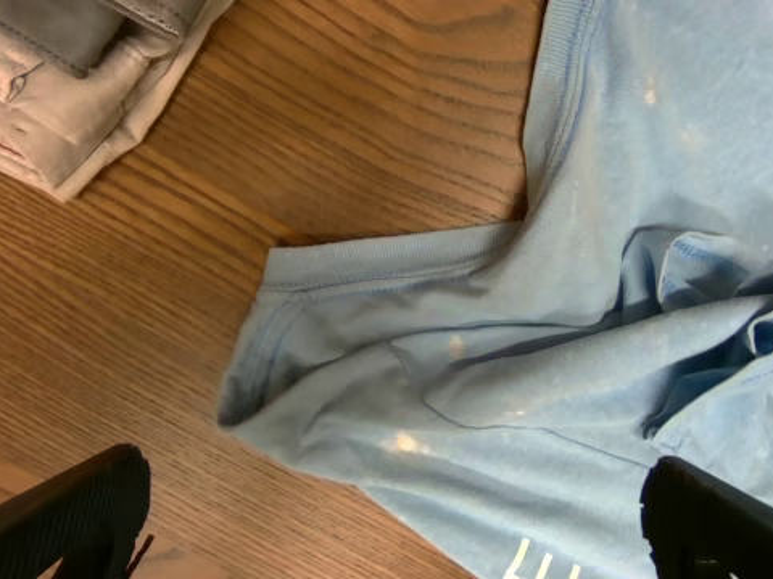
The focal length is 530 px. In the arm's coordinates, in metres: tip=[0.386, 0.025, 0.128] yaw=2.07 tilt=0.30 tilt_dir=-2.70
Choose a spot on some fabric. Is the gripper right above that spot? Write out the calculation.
Fabric: pixel (479, 367)
Where the gripper would land: (391, 322)
Gap right in the image ≈ 0.037 m
Gap up in the image ≈ -0.018 m
Image right, in the arm's axes = (cos(yaw), sin(yaw)) = (cos(2.07), sin(2.07)) = (-0.479, 0.878)
Image up, in the arm's axes = (-sin(yaw), cos(yaw)) = (-0.878, -0.479)
Move = gap right × image right + gap up × image up = 0.037 × (-0.479, 0.878) + (-0.018) × (-0.878, -0.479) = (-0.002, 0.041) m
New position = tip + move = (0.386, 0.025) + (-0.002, 0.041) = (0.384, 0.066) m
Length of the move = √((-0.002)² + 0.041²) = 0.041 m
Lined up (within 0.02 m)? 0.041 ≥ 0.02, so no
